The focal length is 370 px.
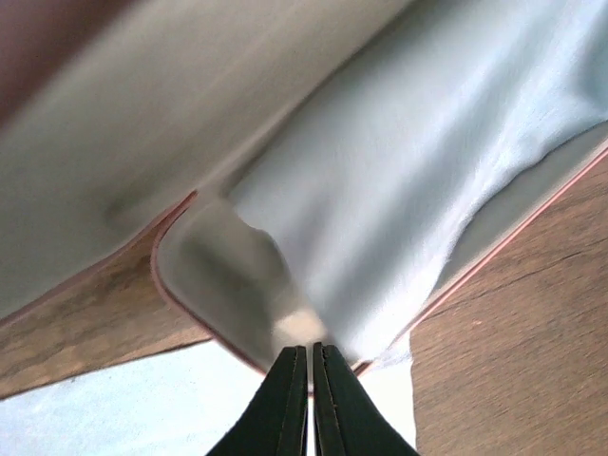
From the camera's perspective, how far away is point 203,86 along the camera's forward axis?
0.08 meters

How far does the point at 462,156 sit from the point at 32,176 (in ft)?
0.32

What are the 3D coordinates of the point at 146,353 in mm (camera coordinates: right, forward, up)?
(-47, 107, -36)

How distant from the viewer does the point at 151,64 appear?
78mm

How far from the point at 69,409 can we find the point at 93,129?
0.08 meters

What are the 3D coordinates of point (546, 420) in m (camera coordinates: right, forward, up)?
(0.109, 0.167, -0.086)

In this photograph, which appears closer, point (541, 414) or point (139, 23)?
point (139, 23)

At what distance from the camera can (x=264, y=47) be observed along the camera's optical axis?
8.1 cm

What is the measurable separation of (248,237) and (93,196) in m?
0.04

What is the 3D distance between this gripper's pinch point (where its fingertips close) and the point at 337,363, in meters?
0.02

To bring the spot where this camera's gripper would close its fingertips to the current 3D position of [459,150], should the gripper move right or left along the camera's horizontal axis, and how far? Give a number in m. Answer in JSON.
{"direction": "right", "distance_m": 0.035}

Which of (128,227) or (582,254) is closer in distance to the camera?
(128,227)

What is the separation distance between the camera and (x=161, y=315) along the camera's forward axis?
4.11 inches

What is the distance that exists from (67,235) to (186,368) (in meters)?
0.05

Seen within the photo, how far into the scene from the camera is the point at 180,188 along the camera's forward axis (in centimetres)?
8.9

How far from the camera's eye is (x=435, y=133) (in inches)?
3.44

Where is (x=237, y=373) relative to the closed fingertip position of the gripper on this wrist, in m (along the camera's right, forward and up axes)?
(-0.023, 0.022, -0.010)

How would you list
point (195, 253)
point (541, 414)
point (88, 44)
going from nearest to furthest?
1. point (88, 44)
2. point (195, 253)
3. point (541, 414)

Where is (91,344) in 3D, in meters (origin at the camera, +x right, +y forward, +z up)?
(-0.060, 0.102, -0.031)

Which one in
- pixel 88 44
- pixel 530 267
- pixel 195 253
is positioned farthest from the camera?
pixel 530 267

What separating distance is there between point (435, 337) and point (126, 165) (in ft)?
0.37

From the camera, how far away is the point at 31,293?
0.307 ft

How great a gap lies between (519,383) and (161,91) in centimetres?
16.9

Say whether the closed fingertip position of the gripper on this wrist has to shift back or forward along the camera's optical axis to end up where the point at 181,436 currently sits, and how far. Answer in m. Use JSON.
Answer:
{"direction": "forward", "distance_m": 0.024}

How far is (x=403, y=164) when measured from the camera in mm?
88

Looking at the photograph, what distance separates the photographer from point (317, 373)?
0.08 meters

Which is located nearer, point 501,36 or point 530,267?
point 501,36
